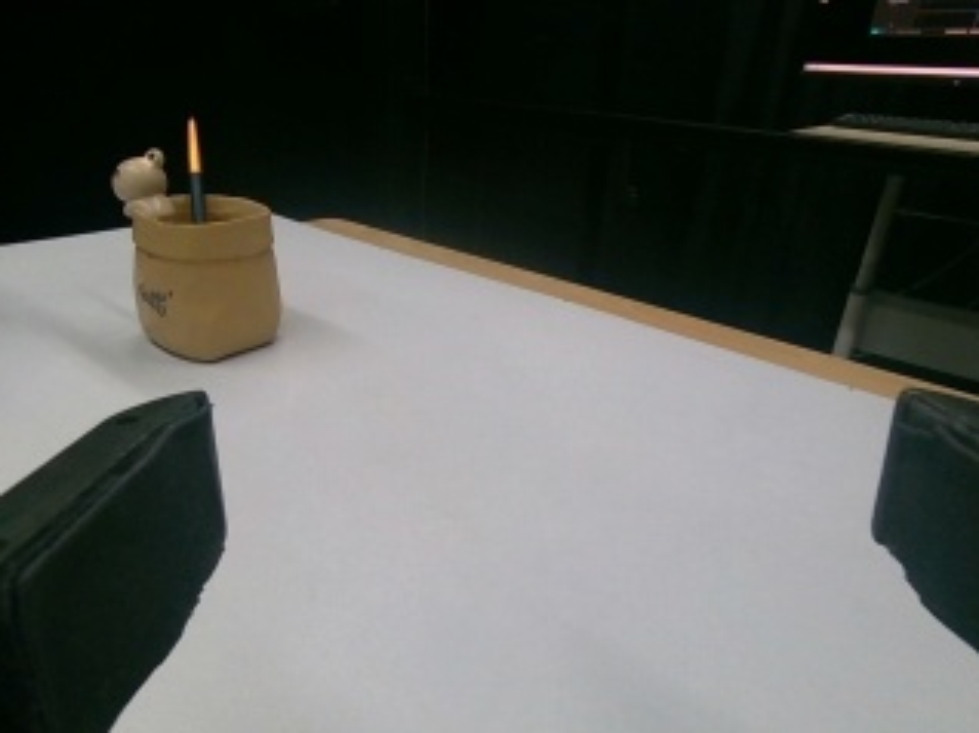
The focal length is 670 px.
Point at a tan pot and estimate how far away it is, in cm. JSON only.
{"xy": [207, 294], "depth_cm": 35.6}
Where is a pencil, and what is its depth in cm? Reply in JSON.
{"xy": [198, 207], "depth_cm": 38.1}
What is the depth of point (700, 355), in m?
0.42
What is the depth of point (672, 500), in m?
0.28
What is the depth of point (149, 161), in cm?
35.7
